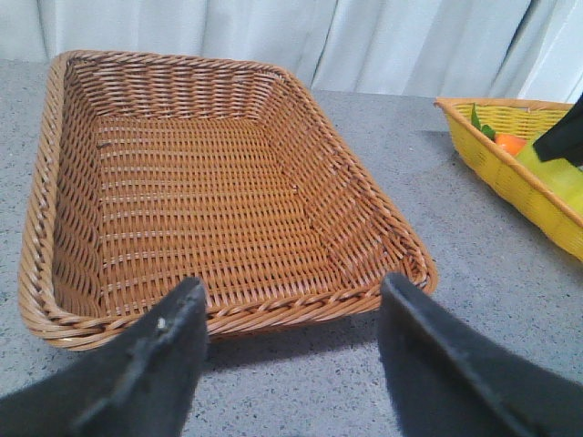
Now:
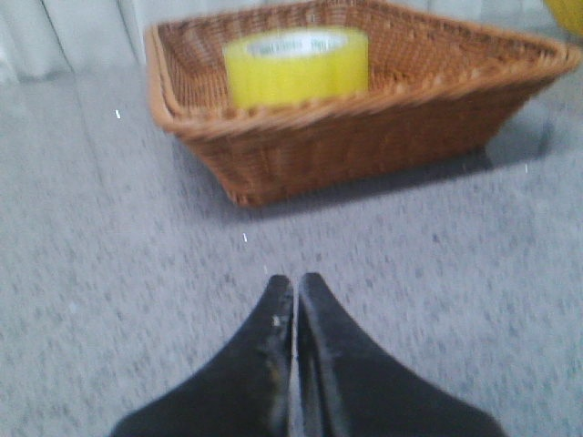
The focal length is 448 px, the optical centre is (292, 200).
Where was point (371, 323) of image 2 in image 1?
out of view
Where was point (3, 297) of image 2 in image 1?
out of view
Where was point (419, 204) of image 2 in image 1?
[286, 382]
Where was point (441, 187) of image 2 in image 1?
[310, 360]
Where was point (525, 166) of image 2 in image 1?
hidden
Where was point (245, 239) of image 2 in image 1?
hidden
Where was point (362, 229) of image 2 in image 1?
[228, 413]
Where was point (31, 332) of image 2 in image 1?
out of view
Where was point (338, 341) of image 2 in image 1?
on the gripper
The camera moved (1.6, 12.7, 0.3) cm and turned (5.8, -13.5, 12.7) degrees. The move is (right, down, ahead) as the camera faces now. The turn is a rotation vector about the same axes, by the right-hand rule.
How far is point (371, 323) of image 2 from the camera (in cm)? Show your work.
Match in image 1: out of view, so can't triangulate
Depth by eye: about 18.0 cm
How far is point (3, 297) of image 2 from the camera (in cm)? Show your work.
Match in image 1: out of view, so can't triangulate
Depth by eye: about 21.4 cm
